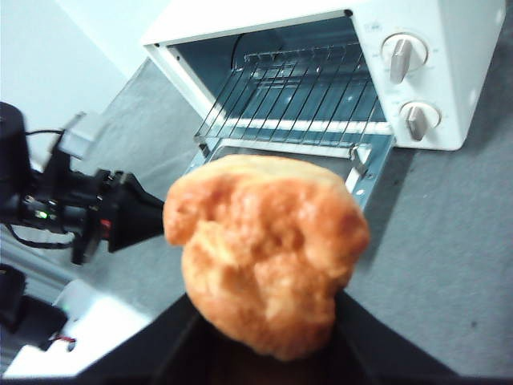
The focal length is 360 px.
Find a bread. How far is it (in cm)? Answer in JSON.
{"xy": [271, 228], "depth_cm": 8.3}
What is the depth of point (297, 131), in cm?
47.7
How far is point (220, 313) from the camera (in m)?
0.080
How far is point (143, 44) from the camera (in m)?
0.461
